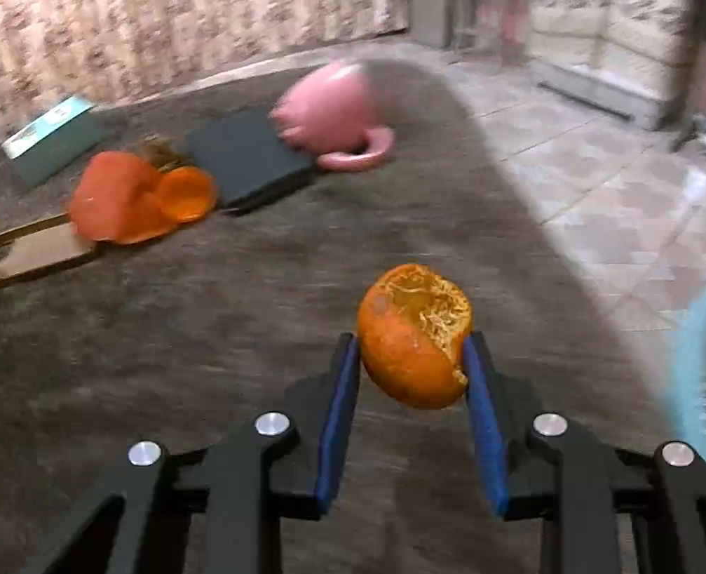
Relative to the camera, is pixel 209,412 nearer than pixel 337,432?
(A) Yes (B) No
B
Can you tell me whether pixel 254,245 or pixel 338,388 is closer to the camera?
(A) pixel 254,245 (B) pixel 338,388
B
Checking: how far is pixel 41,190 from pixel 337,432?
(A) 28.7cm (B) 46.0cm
B
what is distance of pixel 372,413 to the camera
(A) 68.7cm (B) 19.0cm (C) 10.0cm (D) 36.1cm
B
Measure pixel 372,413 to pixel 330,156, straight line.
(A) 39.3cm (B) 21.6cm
B
